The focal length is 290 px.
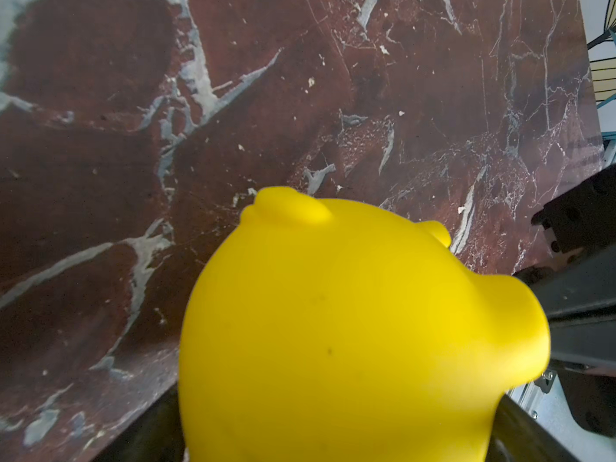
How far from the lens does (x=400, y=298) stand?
7.0cm

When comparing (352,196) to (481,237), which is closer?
(352,196)

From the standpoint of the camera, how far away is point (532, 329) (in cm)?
7.6

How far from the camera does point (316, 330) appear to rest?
0.068 m

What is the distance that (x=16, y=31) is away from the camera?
11.1cm

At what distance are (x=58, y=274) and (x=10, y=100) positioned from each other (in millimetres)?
61

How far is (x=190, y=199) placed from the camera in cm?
14.2

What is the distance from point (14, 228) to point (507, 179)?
14.19 inches

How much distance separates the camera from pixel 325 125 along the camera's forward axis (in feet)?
0.575

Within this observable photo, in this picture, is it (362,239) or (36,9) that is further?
(36,9)

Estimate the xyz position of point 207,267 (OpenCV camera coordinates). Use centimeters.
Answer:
(-2.8, 0.9, 8.5)

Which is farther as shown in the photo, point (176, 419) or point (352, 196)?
point (352, 196)

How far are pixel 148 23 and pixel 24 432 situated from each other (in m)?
0.160

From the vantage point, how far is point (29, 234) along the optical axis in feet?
0.382

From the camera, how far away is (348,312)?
0.225 feet

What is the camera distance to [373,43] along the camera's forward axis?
18.9 cm

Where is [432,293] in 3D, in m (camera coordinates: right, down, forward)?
(0.032, 0.015, 0.072)

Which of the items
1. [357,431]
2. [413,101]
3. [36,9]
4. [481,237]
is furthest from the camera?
[481,237]

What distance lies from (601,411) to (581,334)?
62 millimetres

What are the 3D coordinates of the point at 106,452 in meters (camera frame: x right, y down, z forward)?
(-0.045, 0.047, 0.070)

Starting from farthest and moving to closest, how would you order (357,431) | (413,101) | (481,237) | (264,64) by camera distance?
(481,237), (413,101), (264,64), (357,431)

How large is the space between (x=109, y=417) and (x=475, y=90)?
1.067ft

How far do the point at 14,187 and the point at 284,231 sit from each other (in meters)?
0.106
